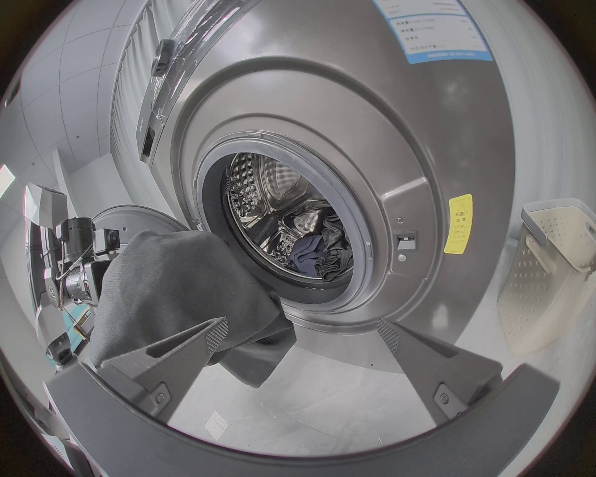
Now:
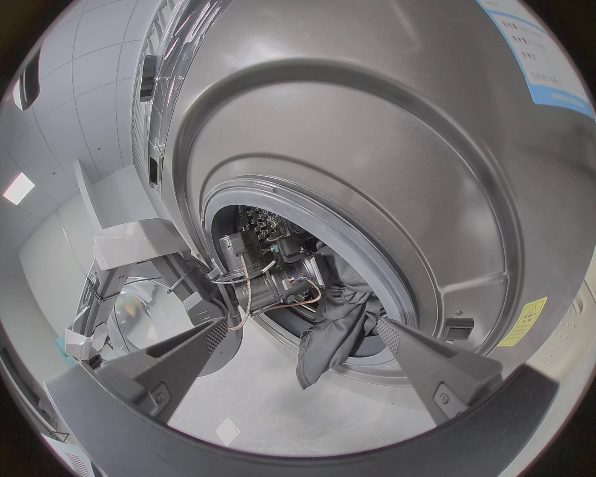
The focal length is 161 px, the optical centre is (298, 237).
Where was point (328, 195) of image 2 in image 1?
[296, 137]
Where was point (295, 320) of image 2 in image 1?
[274, 286]
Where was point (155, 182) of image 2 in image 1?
[147, 154]
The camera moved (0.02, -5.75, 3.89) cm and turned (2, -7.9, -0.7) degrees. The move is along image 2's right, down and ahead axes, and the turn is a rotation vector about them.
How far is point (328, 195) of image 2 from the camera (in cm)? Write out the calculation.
In image 1: (296, 137)
Lens distortion: too large to triangulate
Estimated depth ≈ 8.6 cm
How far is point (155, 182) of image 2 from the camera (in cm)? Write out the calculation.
In image 1: (147, 154)
Lens distortion: too large to triangulate
Estimated depth ≈ 25.8 cm
